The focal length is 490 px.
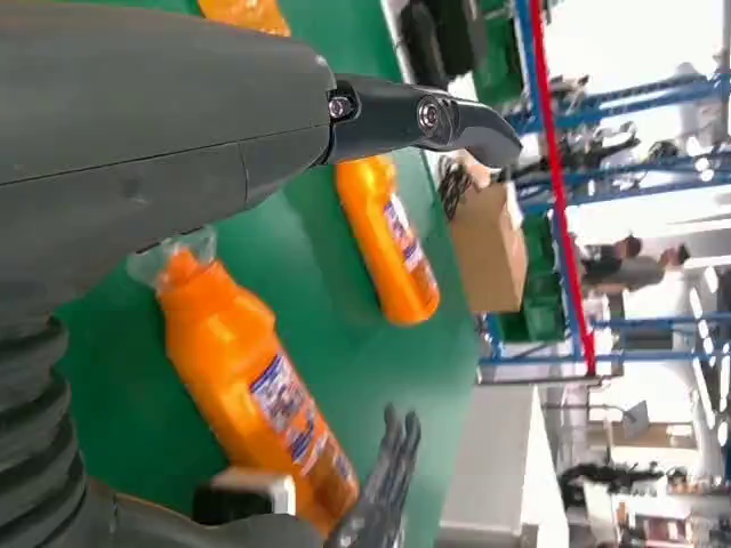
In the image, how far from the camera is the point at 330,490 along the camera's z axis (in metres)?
0.425

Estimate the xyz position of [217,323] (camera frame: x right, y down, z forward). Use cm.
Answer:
(-10.3, 3.5, 35.2)

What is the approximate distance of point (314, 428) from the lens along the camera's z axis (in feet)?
1.360

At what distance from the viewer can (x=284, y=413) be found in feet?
1.275

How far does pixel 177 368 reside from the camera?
14.32 inches

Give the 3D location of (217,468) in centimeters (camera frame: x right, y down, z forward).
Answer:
(-11.9, 15.8, 40.2)

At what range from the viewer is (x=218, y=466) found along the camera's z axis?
1.325ft

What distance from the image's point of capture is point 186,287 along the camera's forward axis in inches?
13.31

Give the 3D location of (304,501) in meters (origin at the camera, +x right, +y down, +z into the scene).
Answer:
(-0.049, 0.186, 0.400)

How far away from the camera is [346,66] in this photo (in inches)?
27.18

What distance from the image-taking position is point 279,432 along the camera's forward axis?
0.382 m

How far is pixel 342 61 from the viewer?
0.683 m
